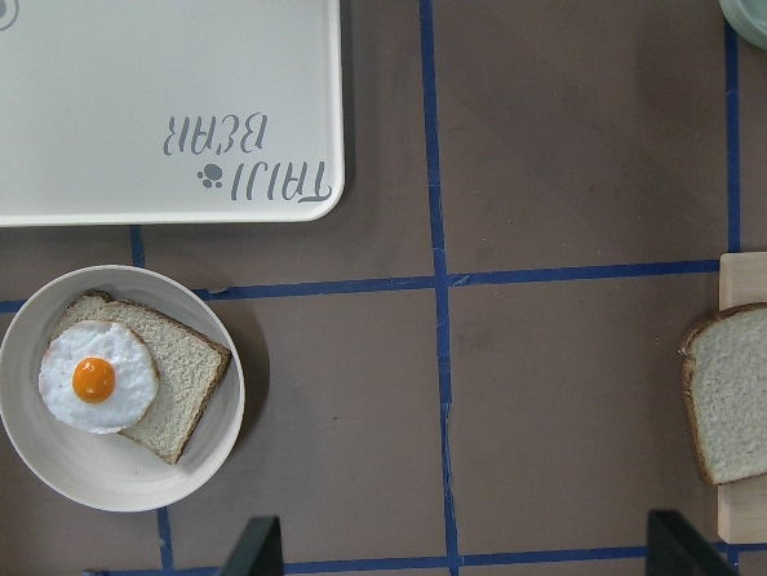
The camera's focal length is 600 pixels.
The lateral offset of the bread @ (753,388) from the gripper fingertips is 25.1 centimetres to the right.
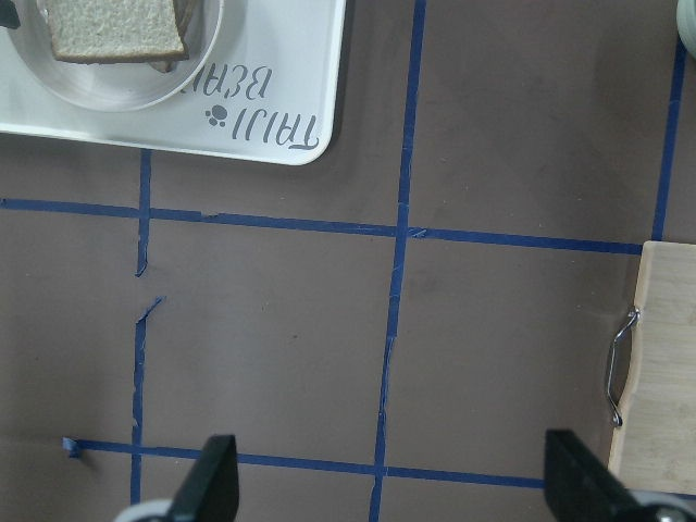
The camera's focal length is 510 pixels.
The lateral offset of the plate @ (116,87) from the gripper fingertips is 22.9 centimetres to the left.
